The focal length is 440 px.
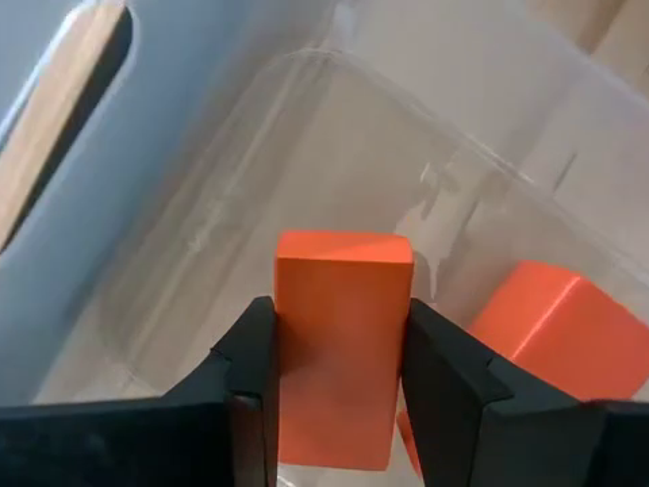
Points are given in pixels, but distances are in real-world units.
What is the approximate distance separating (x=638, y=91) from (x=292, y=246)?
113 millimetres

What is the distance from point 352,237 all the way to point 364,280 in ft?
0.041

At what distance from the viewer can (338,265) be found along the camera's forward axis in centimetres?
9.4

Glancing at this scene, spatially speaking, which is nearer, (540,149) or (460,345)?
(460,345)

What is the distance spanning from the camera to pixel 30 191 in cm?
13.1

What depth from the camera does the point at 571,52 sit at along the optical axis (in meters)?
0.129

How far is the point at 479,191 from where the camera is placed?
133 millimetres

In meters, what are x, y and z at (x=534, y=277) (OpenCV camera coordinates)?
(0.055, 0.009, 0.115)

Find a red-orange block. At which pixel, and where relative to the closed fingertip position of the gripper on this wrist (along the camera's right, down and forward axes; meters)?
[338, 332], offset (-0.004, 0.000, -0.011)

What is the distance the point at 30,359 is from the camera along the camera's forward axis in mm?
131

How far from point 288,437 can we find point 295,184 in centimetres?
7.1

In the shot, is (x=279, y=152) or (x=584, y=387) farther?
(x=279, y=152)

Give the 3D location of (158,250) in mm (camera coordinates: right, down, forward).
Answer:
(-52, 2, 136)

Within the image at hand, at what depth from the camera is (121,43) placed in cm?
12.8

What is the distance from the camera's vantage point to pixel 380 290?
0.315 feet

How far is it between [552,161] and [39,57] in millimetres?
160

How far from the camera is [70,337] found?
0.452 ft
